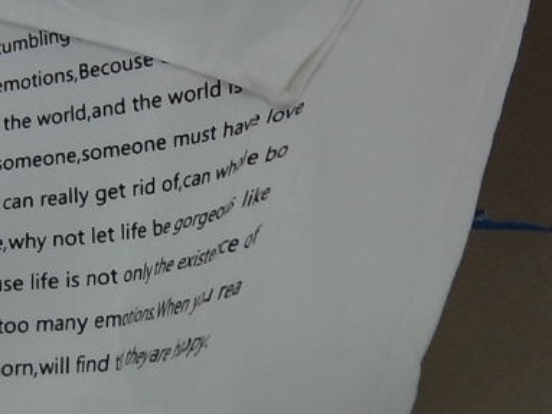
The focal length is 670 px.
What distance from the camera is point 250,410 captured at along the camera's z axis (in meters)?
0.289

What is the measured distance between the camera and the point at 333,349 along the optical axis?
0.938ft

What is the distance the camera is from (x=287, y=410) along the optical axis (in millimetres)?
284

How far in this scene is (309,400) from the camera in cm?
28.2
